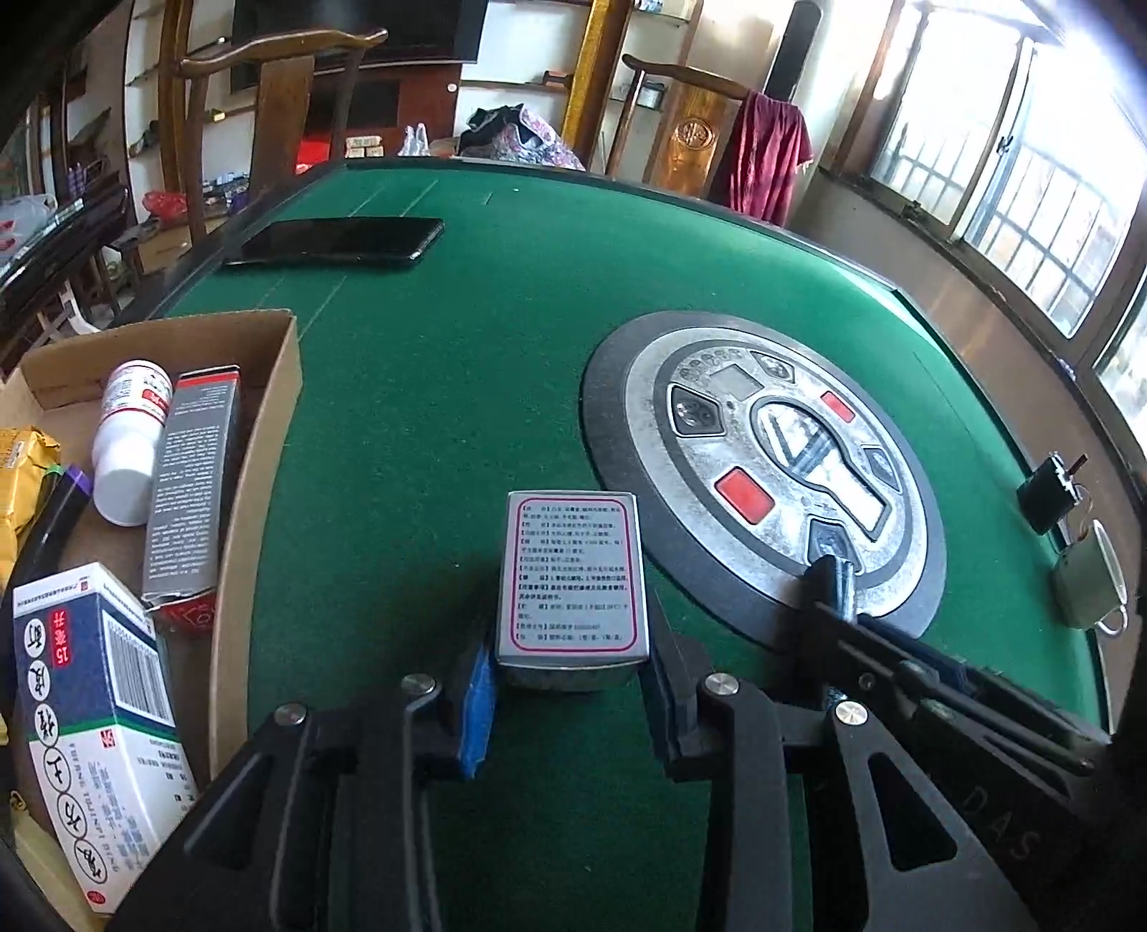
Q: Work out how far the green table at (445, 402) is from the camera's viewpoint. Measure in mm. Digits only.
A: 173
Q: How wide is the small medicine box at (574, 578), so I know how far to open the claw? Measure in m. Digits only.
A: 0.034
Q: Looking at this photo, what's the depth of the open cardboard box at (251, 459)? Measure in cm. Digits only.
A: 10.2
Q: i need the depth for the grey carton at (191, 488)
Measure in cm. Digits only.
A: 9.3
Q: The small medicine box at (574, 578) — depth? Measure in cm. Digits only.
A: 10.1
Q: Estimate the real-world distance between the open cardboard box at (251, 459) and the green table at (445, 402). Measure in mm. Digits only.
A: 85
